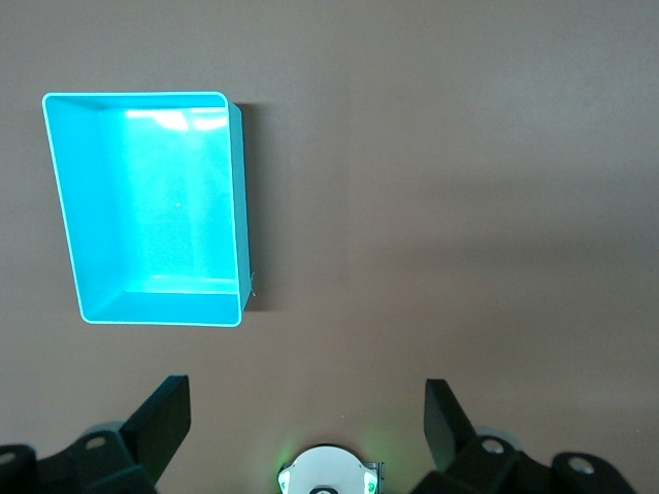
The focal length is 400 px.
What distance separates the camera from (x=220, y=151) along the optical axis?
2.021ft

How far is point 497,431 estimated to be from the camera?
28.39 inches

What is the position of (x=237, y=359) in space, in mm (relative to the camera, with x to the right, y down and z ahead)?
(-162, 199, 704)

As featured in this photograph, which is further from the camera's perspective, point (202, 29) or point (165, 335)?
point (165, 335)

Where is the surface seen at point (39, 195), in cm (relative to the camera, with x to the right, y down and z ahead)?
(-46.6, -8.3, 64.2)

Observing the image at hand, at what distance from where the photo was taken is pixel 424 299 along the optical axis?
661 millimetres

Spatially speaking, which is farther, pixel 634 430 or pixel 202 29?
pixel 634 430

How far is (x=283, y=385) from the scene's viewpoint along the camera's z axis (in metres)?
0.714

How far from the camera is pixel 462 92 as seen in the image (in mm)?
576

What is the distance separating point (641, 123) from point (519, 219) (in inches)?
8.47

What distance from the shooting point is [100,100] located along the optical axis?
0.546 metres

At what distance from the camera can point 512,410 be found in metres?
0.709

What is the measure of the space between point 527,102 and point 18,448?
0.654m

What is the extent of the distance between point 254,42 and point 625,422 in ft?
2.930

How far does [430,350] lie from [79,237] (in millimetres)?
578

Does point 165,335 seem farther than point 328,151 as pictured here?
Yes

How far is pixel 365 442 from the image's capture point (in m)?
0.739

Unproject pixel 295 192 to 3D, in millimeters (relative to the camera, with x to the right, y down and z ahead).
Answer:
(-53, -85, 625)

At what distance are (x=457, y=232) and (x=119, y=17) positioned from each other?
0.590m

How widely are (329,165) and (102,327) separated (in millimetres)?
487

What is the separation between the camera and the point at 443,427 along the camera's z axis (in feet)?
0.405
